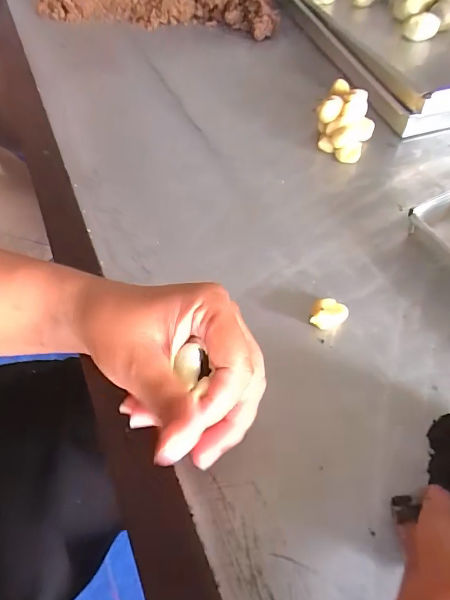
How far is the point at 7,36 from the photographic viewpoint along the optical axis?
0.570 m

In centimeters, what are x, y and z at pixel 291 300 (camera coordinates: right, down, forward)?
(5.4, 0.1, 31.4)

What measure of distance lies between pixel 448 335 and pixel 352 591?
188 mm

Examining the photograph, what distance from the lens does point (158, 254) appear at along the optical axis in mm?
347

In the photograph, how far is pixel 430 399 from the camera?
10.67 inches

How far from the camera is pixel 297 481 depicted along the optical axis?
9.46 inches

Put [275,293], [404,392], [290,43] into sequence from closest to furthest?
1. [404,392]
2. [275,293]
3. [290,43]

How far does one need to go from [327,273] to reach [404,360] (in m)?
0.094

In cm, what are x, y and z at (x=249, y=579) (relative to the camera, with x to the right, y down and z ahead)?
(1.3, 15.3, 21.3)

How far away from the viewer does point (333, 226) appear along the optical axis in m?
0.366

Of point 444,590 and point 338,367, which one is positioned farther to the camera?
point 338,367

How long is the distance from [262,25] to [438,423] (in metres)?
0.570

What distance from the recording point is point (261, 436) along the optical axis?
25.1 cm

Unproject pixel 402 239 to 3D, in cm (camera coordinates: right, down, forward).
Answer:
(16.2, -5.5, 35.8)

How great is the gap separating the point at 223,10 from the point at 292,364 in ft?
1.860

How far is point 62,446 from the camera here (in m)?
0.369

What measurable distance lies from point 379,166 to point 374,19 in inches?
12.33

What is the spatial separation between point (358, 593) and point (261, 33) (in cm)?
65.8

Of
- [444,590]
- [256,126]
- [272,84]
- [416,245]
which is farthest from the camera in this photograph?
[272,84]

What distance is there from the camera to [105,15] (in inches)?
24.43

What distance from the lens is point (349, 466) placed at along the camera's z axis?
0.247 m

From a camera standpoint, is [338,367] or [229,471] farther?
[338,367]

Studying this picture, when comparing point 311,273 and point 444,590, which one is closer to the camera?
point 444,590
